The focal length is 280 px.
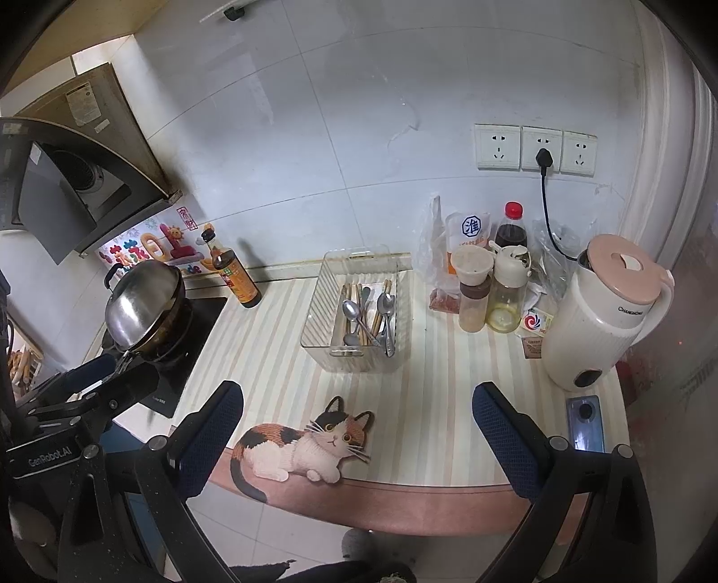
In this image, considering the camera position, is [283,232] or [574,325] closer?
[574,325]

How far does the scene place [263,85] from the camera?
14.69 inches

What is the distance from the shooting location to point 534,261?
500 mm

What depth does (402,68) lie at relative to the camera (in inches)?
12.94

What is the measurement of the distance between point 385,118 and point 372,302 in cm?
39.7

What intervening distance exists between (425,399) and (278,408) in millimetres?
289

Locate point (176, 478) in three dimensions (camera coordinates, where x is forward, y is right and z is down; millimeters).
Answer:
(58, -55, 53)

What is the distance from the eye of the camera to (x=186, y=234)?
710 millimetres

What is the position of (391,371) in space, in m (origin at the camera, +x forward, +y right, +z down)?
(0.515, 0.063, 0.127)

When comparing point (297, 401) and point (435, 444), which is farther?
point (297, 401)

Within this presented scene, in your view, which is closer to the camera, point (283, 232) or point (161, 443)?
point (161, 443)

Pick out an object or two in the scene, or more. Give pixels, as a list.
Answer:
- white kettle-like appliance (597, 314)
- phone (583, 423)

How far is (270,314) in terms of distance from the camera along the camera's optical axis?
69.7cm

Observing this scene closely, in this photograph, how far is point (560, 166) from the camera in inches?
15.03

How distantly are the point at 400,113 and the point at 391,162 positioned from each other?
0.334 ft

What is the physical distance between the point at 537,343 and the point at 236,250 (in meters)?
0.79

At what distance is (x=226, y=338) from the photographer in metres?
0.68

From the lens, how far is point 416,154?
456 millimetres
